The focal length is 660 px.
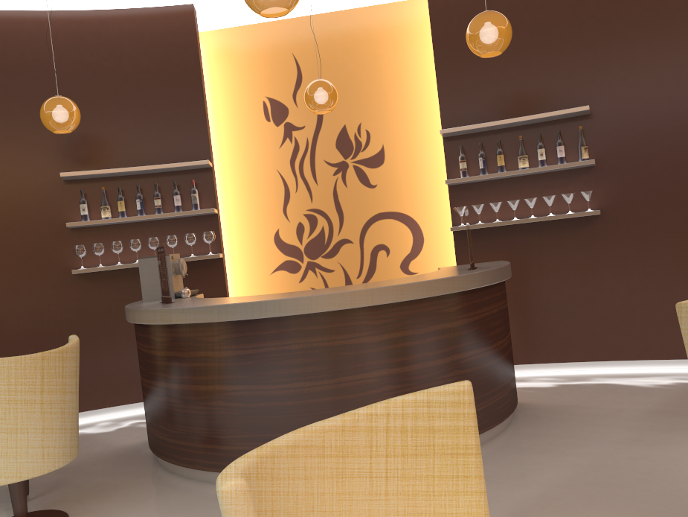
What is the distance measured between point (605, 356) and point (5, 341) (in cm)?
529

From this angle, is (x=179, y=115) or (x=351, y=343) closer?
(x=351, y=343)

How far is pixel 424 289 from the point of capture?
387 centimetres

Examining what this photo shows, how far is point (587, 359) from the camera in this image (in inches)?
230

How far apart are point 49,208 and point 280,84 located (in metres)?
2.64

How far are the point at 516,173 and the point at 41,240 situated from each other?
14.1ft

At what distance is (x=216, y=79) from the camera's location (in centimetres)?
706

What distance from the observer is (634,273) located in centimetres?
564

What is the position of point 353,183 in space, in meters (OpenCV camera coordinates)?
(0.10, -0.79, 6.95)

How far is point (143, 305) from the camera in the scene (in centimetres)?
454

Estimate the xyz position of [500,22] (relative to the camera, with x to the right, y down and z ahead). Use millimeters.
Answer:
(1004, -1508, 4242)

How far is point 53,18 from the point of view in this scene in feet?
19.8

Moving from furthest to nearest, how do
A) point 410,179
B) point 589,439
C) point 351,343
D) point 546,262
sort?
point 410,179 > point 546,262 > point 589,439 > point 351,343

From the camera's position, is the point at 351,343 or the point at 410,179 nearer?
the point at 351,343

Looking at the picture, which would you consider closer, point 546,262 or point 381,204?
point 546,262

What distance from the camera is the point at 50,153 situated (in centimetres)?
601

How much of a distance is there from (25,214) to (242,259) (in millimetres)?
2174

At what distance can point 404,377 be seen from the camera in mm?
3858

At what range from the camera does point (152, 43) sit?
20.4ft

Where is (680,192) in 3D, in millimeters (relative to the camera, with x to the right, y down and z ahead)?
(2753, -539, 5441)

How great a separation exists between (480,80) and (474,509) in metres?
5.09

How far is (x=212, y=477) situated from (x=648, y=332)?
3.81 m

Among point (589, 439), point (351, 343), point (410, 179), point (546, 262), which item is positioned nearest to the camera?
point (351, 343)
